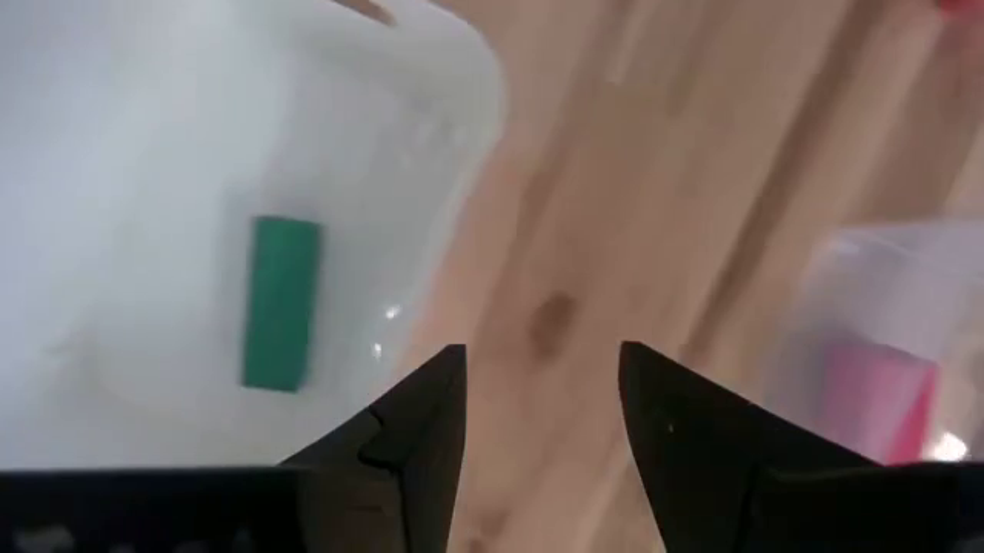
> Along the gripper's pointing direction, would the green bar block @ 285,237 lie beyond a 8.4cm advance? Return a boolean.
true
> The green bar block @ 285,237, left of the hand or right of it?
Left!
